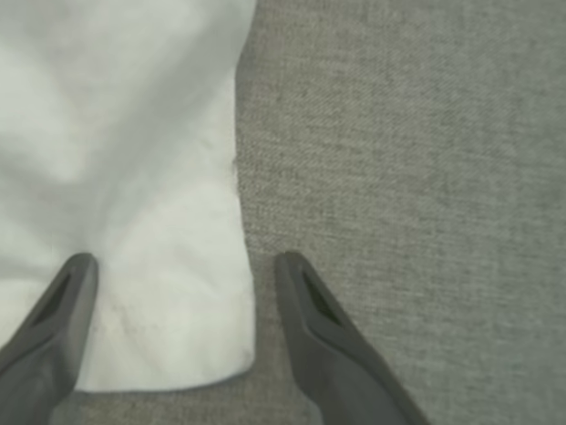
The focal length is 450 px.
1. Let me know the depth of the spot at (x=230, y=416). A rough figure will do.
9 cm.
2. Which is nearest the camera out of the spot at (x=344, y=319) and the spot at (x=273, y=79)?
The spot at (x=344, y=319).
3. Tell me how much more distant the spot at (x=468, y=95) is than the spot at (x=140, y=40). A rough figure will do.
5 cm.
